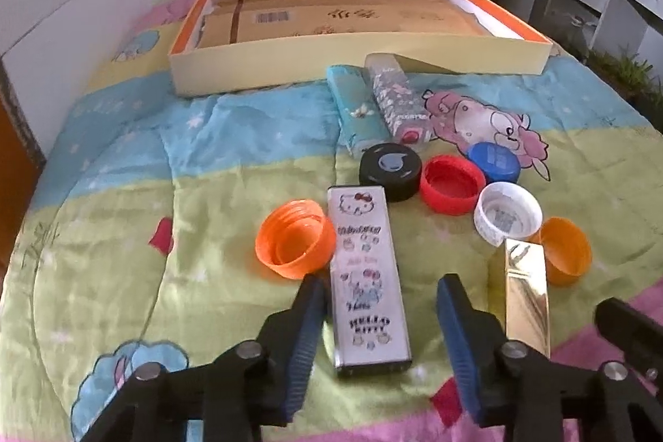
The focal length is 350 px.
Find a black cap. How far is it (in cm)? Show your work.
Location: (392, 167)
Endpoints: (359, 167), (419, 177)
Span in the image = √((419 − 359)² + (177 − 167)²) = 61 px
Real span ≈ 2.8 cm
Distance = focal length × real span / span in the image = 350 × 2.8 / 61 = 16.1 cm
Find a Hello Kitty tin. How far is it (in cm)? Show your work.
Location: (366, 299)
Endpoints: (331, 281), (398, 276)
Span in the image = √((398 − 331)² + (281 − 276)²) = 67 px
Real span ≈ 2.4 cm
Distance = focal length × real span / span in the image = 350 × 2.4 / 67 = 12.5 cm
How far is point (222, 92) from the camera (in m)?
0.21
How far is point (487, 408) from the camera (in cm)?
6.3
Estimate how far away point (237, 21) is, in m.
0.27
